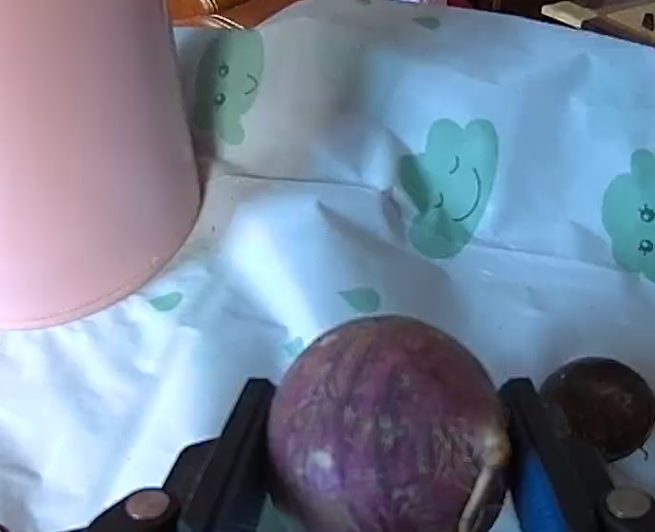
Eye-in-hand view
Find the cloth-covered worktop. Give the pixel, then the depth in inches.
(499, 187), 9.4 in

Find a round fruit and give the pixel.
(390, 448)

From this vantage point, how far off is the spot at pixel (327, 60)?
~9.9 in.

